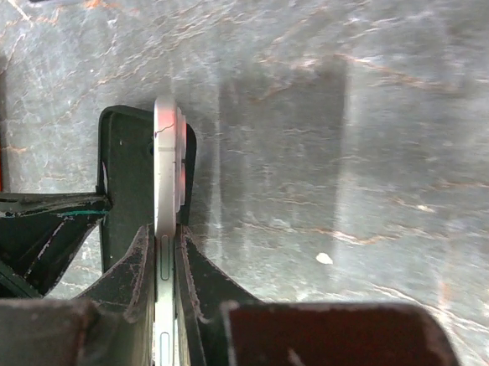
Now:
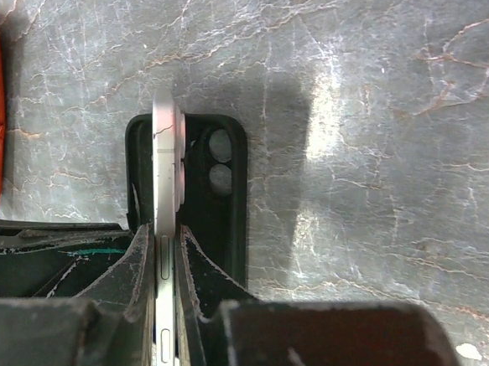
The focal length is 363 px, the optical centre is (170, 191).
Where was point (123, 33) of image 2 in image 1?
[75, 62]
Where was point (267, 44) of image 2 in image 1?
[169, 61]
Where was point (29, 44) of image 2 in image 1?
[9, 77]
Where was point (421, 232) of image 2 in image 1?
[281, 179]
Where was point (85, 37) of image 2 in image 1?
[50, 67]
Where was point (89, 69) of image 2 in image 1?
[55, 91]
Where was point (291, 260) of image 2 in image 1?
[211, 215]
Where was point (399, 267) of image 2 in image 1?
[274, 207]
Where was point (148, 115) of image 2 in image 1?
[100, 122]
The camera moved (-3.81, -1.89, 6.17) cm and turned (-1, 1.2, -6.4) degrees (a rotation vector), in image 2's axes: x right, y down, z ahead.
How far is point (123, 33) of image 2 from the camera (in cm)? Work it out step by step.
Match in image 1: (75, 62)
Lens distortion: small
Without the rotation = (75, 62) rotated by (1, -1.2, 6.4) degrees = (82, 44)
Disparity in x = 82 - 123 = -41 px
Pixels from centre = 82 - 170 = -88 px
Depth = (focal length * move right - pixels from centre * move ahead) / disparity = (363 * (-3.81) - (-88) * 6.17) / (-41) = (-1383.03 - (-542.96)) / (-41) = -840.07 / (-41) = 20.5 cm
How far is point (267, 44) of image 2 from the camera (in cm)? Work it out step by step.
Match in image 1: (169, 61)
Lens distortion: small
Without the rotation = (169, 61) rotated by (1, -1.2, 6.4) degrees = (176, 54)
Disparity in x = 176 - 267 = -91 px
Pixels from centre = 176 - 170 = 6 px
Depth = (focal length * move right - pixels from centre * move ahead) / disparity = (363 * (-3.81) - 6 * 6.17) / (-91) = (-1383.03 - 37.02) / (-91) = -1420.05 / (-91) = 15.6 cm
